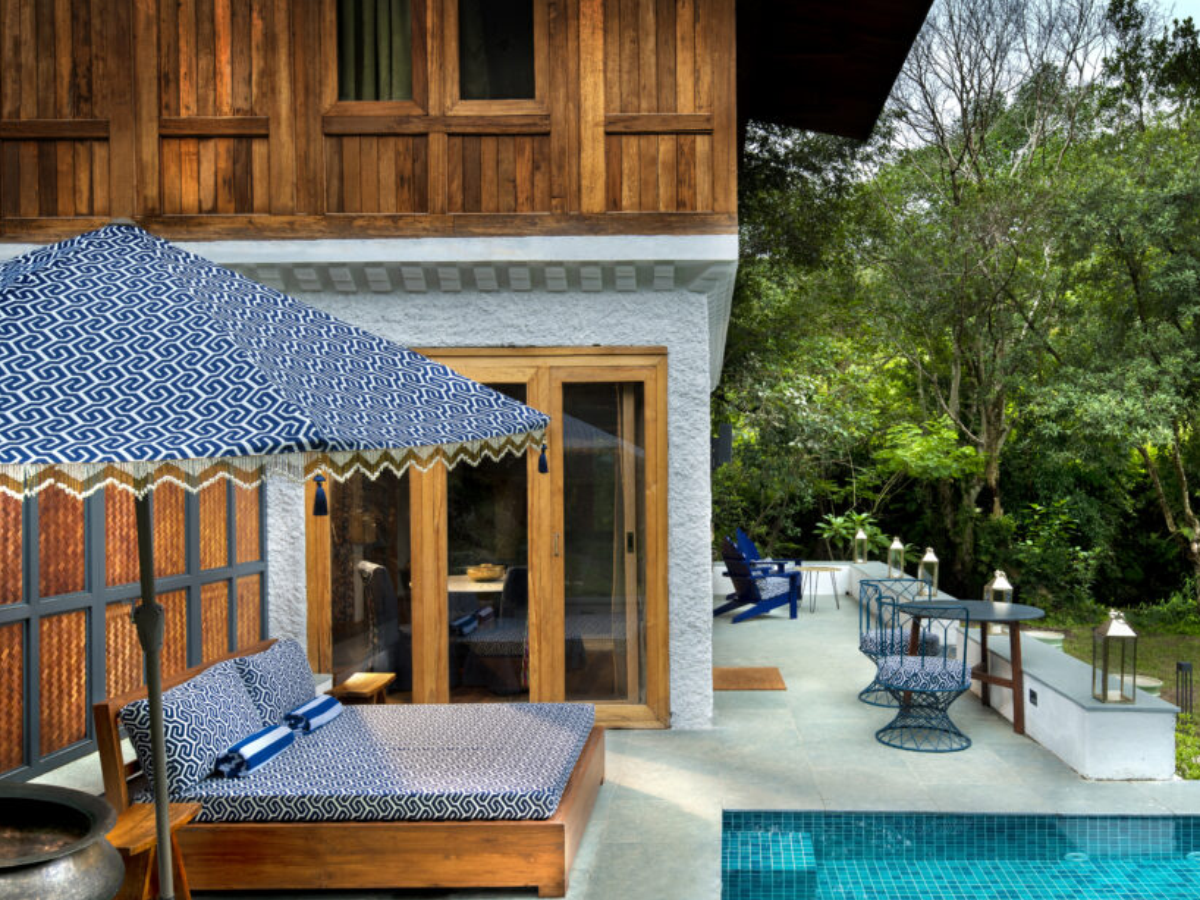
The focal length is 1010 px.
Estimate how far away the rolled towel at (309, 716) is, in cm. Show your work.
Opposite edges: (289, 728), (338, 700)
Physical size ~ 27.6 cm
Size in the image = sqrt((338 - 289)**2 + (728 - 700)**2) = 56 px
Depth = focal length * physical size / size in the image = 1010 * 27.6 / 56 = 497.8 cm
